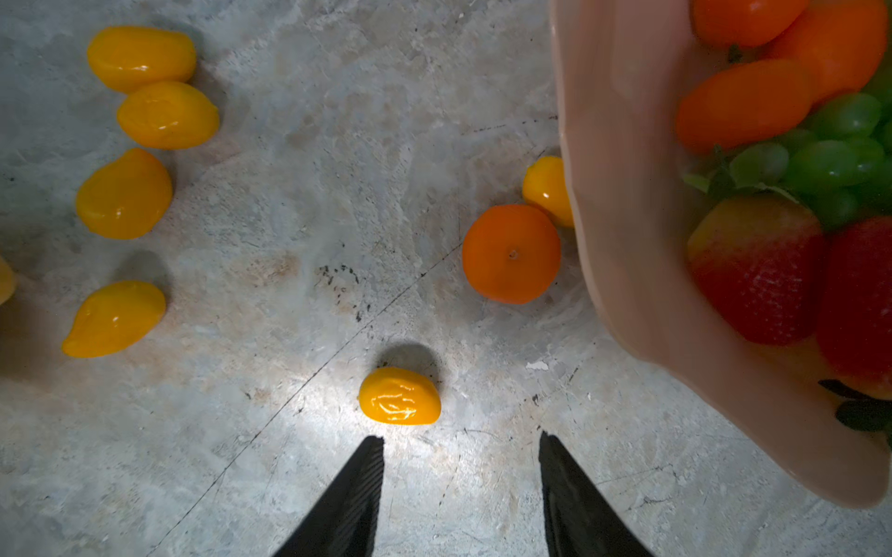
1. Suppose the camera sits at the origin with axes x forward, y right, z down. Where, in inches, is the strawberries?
[4.6, 4.4, 0.0]
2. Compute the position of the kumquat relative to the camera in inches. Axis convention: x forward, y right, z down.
[5.6, -1.0, 2.0]
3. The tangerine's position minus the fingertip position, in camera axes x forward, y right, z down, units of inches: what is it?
[1.4, 0.9, -2.3]
